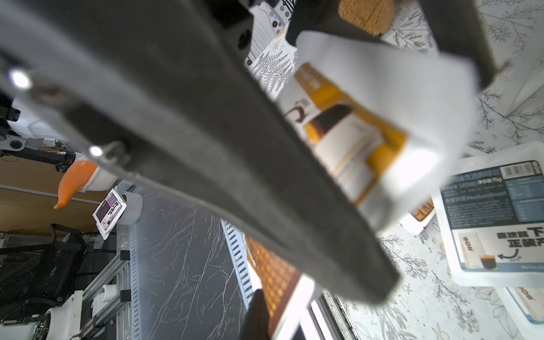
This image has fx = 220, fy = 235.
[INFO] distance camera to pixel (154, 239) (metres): 0.622
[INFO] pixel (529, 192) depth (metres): 0.212
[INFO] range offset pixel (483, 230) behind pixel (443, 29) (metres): 0.159
